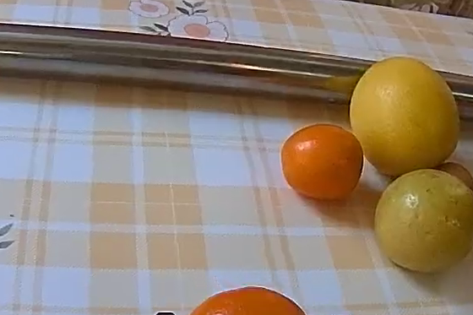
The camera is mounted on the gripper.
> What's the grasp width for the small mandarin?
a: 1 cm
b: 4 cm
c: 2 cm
b: 4 cm
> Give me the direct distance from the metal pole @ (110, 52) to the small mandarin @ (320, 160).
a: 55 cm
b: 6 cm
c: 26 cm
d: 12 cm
d: 12 cm
